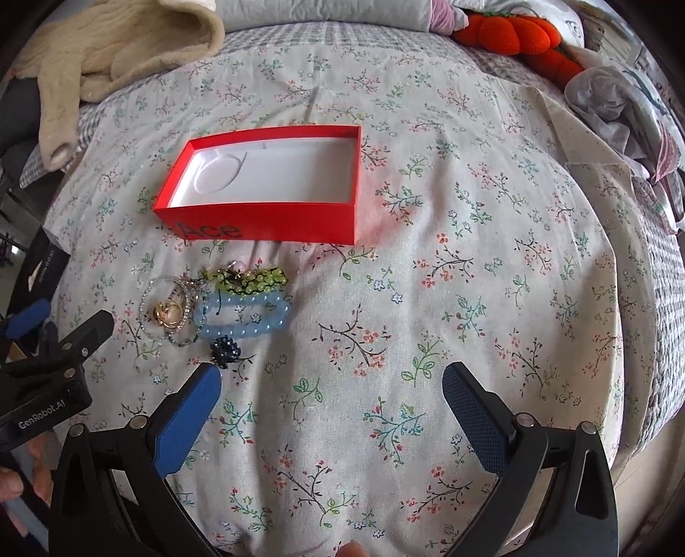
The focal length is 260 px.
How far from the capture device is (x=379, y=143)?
0.265m

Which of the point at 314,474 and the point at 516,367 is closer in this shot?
the point at 314,474

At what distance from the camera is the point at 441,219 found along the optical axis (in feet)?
0.752

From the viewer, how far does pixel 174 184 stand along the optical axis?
208 mm

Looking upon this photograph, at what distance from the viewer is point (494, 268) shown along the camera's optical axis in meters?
0.216

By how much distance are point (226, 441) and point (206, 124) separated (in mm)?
410

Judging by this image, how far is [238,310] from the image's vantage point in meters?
0.213

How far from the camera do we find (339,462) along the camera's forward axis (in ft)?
0.528

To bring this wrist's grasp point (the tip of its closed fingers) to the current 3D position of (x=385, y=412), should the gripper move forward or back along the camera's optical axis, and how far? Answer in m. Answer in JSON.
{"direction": "forward", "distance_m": 0.046}

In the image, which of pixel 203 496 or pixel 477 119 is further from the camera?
pixel 477 119

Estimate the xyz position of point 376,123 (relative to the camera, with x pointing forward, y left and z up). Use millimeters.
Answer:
(276, -50, 205)

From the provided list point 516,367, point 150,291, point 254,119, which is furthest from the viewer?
point 254,119

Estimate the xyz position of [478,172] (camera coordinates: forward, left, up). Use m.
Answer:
(0.253, -0.167, 0.137)

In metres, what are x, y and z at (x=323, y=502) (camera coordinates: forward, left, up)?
(0.147, 0.009, -0.156)

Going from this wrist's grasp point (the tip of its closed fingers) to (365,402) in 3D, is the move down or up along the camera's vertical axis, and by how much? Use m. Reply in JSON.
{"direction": "down", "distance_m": 0.044}

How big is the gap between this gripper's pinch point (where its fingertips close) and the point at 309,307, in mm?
82

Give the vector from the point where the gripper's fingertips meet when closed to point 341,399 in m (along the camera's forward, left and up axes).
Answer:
(0.048, -0.004, -0.041)

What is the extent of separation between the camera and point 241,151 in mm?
227

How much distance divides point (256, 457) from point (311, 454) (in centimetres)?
4.8

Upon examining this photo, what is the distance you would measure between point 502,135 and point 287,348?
1.381ft

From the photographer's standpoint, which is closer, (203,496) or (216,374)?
(216,374)

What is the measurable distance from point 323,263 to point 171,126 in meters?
0.377

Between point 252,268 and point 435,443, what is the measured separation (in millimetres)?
213

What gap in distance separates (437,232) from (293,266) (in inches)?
5.27

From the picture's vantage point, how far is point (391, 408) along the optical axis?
17.5cm

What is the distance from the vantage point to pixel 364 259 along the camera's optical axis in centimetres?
21.4

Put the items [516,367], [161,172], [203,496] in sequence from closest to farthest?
[203,496] < [516,367] < [161,172]
